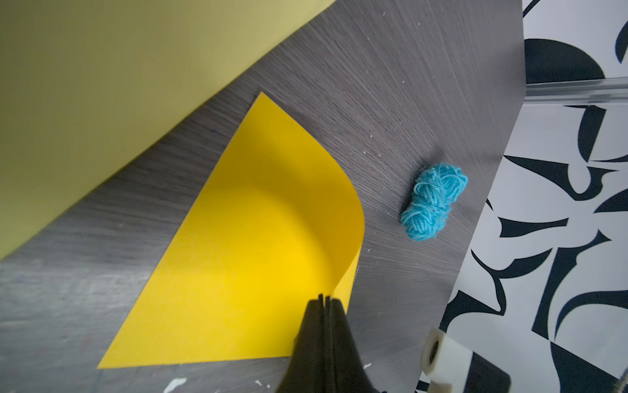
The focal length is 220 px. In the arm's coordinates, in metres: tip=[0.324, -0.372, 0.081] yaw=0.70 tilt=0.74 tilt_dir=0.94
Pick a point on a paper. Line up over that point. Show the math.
Paper: pixel (254, 255)
Spot straight below the gripper: (256, 252)
Error right in the image ≈ -0.001 m
Error up in the image ≈ -0.002 m
Image right, in the arm's axes = (cos(yaw), sin(yaw)) = (cos(0.70), sin(0.70)) = (0.765, 0.644)
Image up, in the arm's axes = (-sin(yaw), cos(yaw)) = (-0.644, 0.765)
Move = error right * image right + error up * image up = -0.001 * (0.765, 0.644) + (-0.002) * (-0.644, 0.765) = (0.001, -0.002) m
Goal = tip + move = (0.324, -0.372) + (0.001, -0.002) = (0.325, -0.374) m
Length of the move = sqrt(0.001^2 + (-0.002)^2) = 0.002 m
Already lined up (within 0.02 m)? 0.002 < 0.02, so yes
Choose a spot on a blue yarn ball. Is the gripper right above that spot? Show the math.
Blue yarn ball: pixel (435, 204)
Spot straight below the gripper: (256, 252)
Error right in the image ≈ 0.183 m
Error up in the image ≈ -0.006 m (measured parallel to the ground, though from here the point appears above the landing spot)
Image right, in the arm's axes = (cos(yaw), sin(yaw)) = (cos(0.70), sin(0.70)) = (0.765, 0.644)
Image up, in the arm's axes = (-sin(yaw), cos(yaw)) = (-0.644, 0.765)
Move = error right * image right + error up * image up = 0.183 * (0.765, 0.644) + (-0.006) * (-0.644, 0.765) = (0.144, 0.113) m
Goal = tip + move = (0.324, -0.372) + (0.144, 0.113) = (0.468, -0.259) m
Length of the move = sqrt(0.144^2 + 0.113^2) = 0.183 m
Lined up (within 0.02 m)? 0.183 >= 0.02, so no
